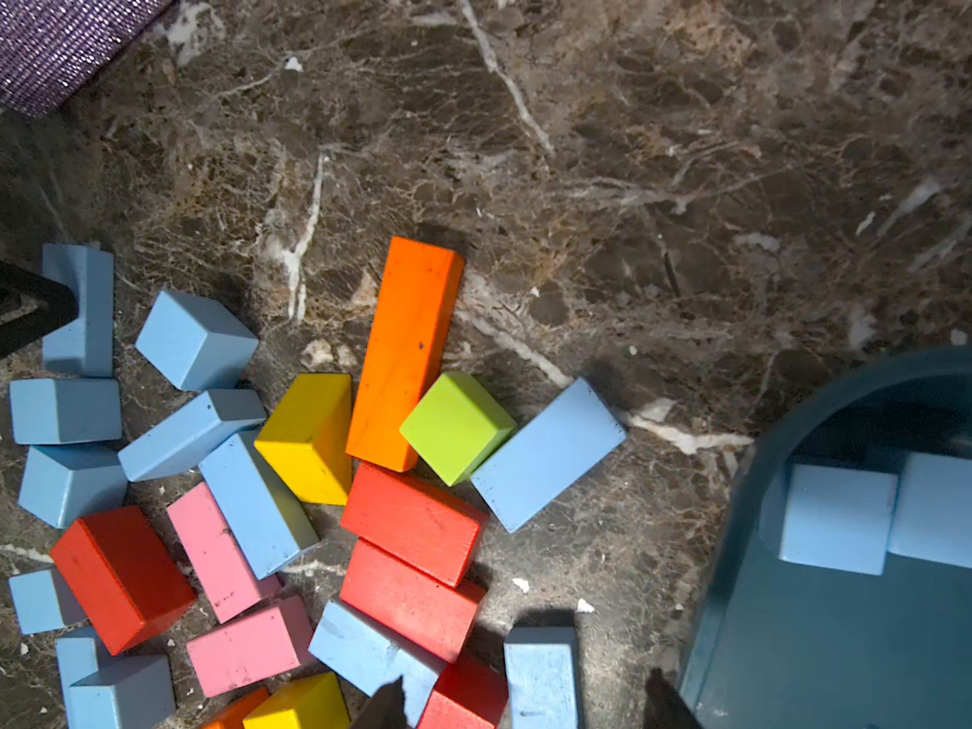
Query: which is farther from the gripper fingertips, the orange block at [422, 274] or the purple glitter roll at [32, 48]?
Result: The purple glitter roll.
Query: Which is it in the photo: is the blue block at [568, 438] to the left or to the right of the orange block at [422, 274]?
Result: Right.
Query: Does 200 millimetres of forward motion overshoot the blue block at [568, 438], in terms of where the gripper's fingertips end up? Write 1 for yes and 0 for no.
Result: 1
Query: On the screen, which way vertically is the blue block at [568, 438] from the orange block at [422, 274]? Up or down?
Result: Down.
